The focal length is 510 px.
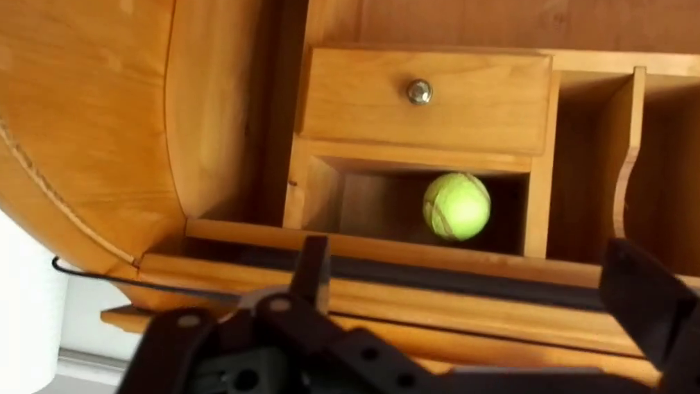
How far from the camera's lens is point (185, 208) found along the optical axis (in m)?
0.480

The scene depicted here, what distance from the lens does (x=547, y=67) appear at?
1.343ft

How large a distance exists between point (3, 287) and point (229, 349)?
0.564 metres

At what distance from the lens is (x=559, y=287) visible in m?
0.411

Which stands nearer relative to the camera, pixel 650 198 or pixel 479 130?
pixel 479 130

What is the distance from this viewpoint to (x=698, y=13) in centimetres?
52.2

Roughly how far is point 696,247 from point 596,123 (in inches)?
6.01

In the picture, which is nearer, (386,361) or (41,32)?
(386,361)

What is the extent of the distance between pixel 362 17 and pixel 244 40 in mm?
138

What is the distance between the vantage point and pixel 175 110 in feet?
1.457

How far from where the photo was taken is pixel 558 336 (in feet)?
1.180

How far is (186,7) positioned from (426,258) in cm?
29.4

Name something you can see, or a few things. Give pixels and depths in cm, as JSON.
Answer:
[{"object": "ball", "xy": [457, 206], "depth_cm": 45.2}, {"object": "top rail", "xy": [420, 255], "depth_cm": 44.0}, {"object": "cubbyhole", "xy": [372, 206], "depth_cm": 58.2}]

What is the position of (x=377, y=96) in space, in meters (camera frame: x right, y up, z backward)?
(0.024, 0.088, -0.441)

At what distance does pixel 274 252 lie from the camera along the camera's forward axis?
0.481m

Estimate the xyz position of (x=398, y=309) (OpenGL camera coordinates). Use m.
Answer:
(0.037, -0.085, -0.382)

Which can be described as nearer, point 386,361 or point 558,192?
point 386,361

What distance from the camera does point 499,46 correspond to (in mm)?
560
